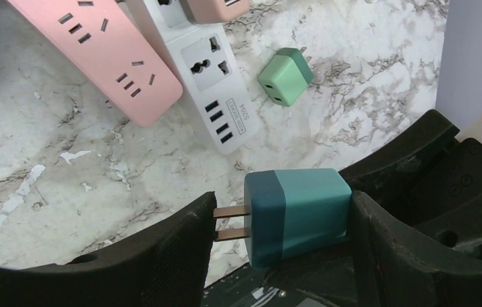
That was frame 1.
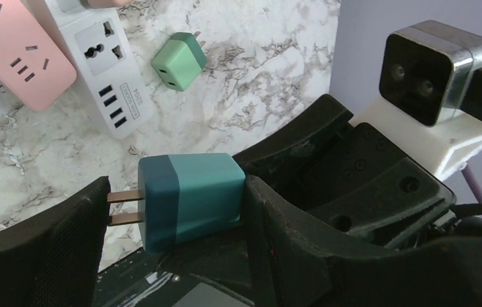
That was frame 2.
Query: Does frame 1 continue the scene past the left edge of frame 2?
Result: Yes.
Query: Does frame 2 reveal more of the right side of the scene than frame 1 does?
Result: Yes.
